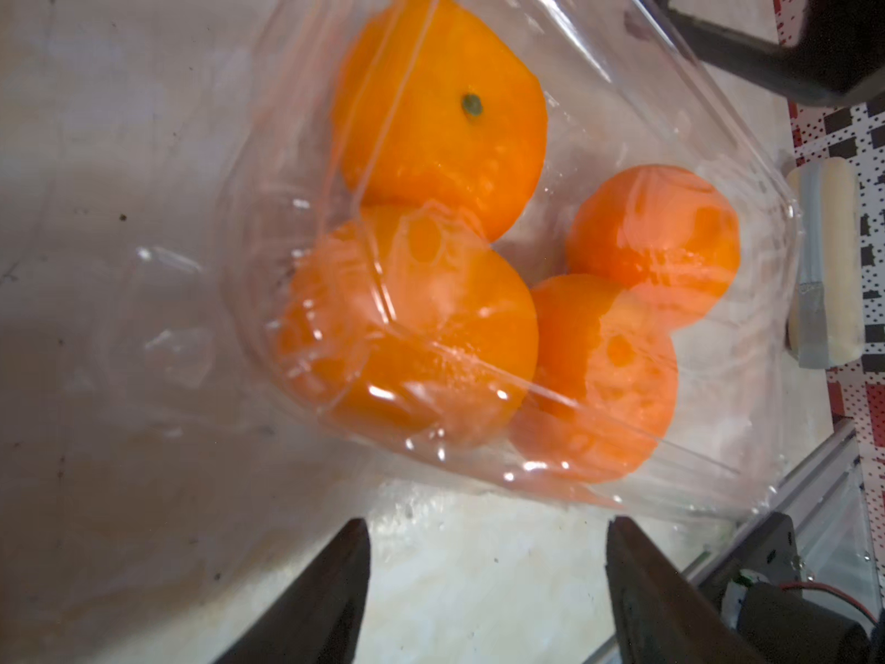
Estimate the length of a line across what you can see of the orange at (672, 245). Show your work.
True size ≈ 6.9 cm
Opposite edges: (590, 197), (732, 281)
Apparent size = √((732 − 590)² + (281 − 197)²) = 165 px
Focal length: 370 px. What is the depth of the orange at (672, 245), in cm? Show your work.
Depth = focal length × true size ÷ apparent size = 370 × 6.9 ÷ 165 = 15.5 cm
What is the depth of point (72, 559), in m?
0.10
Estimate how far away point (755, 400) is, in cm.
31.0
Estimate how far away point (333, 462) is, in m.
0.14
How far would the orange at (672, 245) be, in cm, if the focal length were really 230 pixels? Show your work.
Depth = focal length × true size ÷ apparent size = 230 × 6.9 ÷ 165 = 9.6 cm
